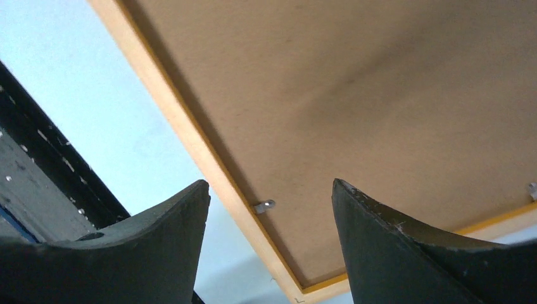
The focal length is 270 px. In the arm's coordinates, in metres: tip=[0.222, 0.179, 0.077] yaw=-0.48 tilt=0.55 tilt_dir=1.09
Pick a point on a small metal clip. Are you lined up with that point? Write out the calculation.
Small metal clip: pixel (267, 205)
Spot straight below the gripper: (270, 149)
Gap right in the picture ≈ -0.002 m
Gap up in the picture ≈ -0.047 m
Picture right, in the arm's axes = (cos(yaw), sin(yaw)) = (cos(-0.48), sin(-0.48)) = (0.887, -0.462)
Picture up, in the arm's axes = (-sin(yaw), cos(yaw)) = (0.462, 0.887)
Move = gap right · picture right + gap up · picture up = -0.002 · (0.887, -0.462) + (-0.047) · (0.462, 0.887) = (-0.023, -0.041) m
New position = tip + move = (0.222, 0.179) + (-0.023, -0.041) = (0.199, 0.138) m
Distance to move = √((-0.023)² + (-0.041)²) = 0.047 m
Lined up (within 0.02 m)? 0.047 ≥ 0.02, so no
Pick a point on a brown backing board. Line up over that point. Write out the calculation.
Brown backing board: pixel (372, 93)
Spot straight below the gripper: (270, 149)
Gap right in the picture ≈ 0.071 m
Gap up in the picture ≈ 0.041 m
Picture right, in the arm's axes = (cos(yaw), sin(yaw)) = (cos(-0.48), sin(-0.48)) = (0.887, -0.462)
Picture up, in the arm's axes = (-sin(yaw), cos(yaw)) = (0.462, 0.887)
Move = gap right · picture right + gap up · picture up = 0.071 · (0.887, -0.462) + 0.041 · (0.462, 0.887) = (0.082, 0.004) m
New position = tip + move = (0.222, 0.179) + (0.082, 0.004) = (0.304, 0.183) m
Distance to move = √(0.082² + 0.004²) = 0.082 m
Lined up already (within 0.02 m)? 0.082 ≥ 0.02, so no
